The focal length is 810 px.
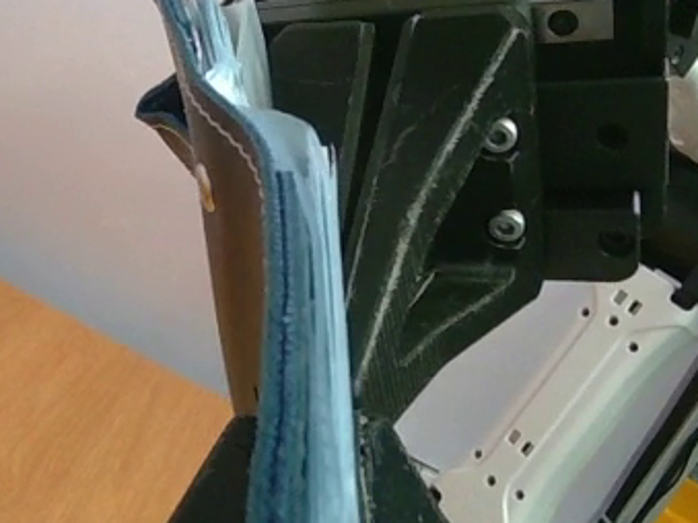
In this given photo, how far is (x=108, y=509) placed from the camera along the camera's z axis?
59.4 centimetres

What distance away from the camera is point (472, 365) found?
83.6 centimetres

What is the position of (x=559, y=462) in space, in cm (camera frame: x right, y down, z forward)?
(12.4, 11.8, 50.1)

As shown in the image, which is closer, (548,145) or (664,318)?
(548,145)

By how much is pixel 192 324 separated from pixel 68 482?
0.25 meters

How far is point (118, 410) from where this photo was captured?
27.54 inches

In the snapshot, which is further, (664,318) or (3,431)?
(3,431)

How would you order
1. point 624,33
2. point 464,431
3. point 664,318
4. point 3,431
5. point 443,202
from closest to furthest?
point 443,202
point 624,33
point 664,318
point 3,431
point 464,431

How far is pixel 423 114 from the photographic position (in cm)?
13.9

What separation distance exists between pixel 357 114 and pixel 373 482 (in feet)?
0.27

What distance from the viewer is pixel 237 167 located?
0.10m

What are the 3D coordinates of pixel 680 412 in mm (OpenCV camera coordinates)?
(323, 145, 824)

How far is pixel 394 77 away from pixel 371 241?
35mm

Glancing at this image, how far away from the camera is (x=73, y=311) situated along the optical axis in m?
0.82

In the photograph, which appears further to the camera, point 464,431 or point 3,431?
point 464,431

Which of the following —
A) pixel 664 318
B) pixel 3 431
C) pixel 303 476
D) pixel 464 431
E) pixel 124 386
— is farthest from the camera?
pixel 464 431

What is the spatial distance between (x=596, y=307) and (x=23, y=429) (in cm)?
42.7

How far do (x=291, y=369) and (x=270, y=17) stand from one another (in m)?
0.11

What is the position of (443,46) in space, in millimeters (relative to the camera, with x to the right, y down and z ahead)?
(17, -39, 145)

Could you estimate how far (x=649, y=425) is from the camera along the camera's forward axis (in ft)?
2.76

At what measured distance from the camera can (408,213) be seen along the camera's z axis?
0.427 feet

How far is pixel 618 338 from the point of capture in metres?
0.49
